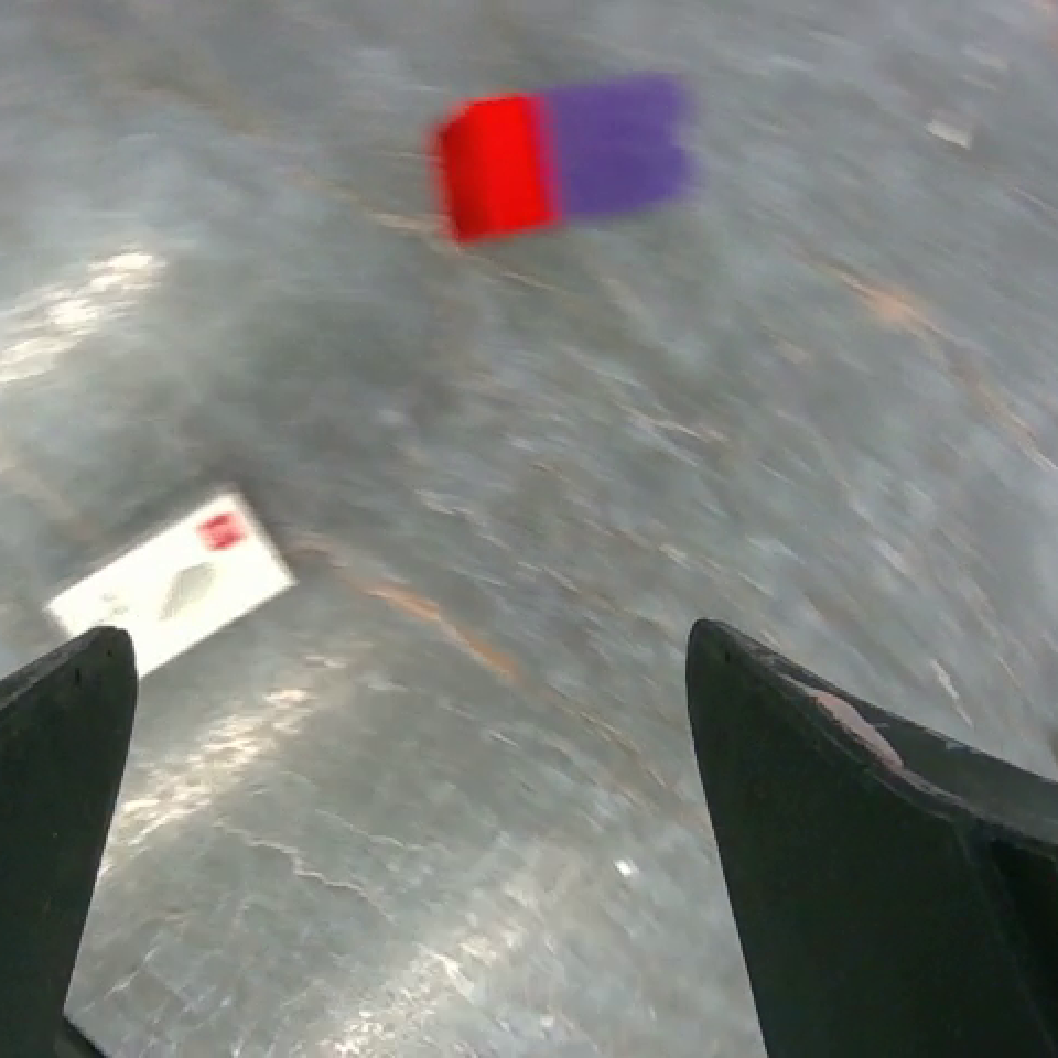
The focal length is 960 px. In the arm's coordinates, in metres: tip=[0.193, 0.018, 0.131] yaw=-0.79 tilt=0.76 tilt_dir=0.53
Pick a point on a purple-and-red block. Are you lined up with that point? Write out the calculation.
Purple-and-red block: pixel (556, 155)
Going straight down, the gripper lands at: (305, 534)
Error right in the image ≈ 0.059 m
Error up in the image ≈ 0.098 m
Image right, in the arm's axes = (cos(yaw), sin(yaw)) = (cos(-0.79), sin(-0.79)) = (0.704, -0.710)
Image up, in the arm's axes = (-sin(yaw), cos(yaw)) = (0.710, 0.704)
Move = error right · image right + error up · image up = 0.059 · (0.704, -0.710) + 0.098 · (0.710, 0.704) = (0.111, 0.027) m
Goal = tip + move = (0.193, 0.018) + (0.111, 0.027) = (0.304, 0.045) m
Distance to move = √(0.111² + 0.027²) = 0.114 m
Lined up (within 0.02 m)? 0.114 ≥ 0.02, so no
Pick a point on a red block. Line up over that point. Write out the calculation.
Red block: pixel (490, 144)
Going straight down, the gripper lands at: (305, 534)
Error right in the image ≈ 0.042 m
Error up in the image ≈ 0.099 m
Image right, in the arm's axes = (cos(yaw), sin(yaw)) = (cos(-0.79), sin(-0.79)) = (0.704, -0.710)
Image up, in the arm's axes = (-sin(yaw), cos(yaw)) = (0.710, 0.704)
Move = error right · image right + error up · image up = 0.042 · (0.704, -0.710) + 0.099 · (0.710, 0.704) = (0.100, 0.040) m
Goal = tip + move = (0.193, 0.018) + (0.100, 0.040) = (0.293, 0.058) m
Distance to move = √(0.100² + 0.040²) = 0.108 m
Already lined up (within 0.02 m)? 0.108 ≥ 0.02, so no
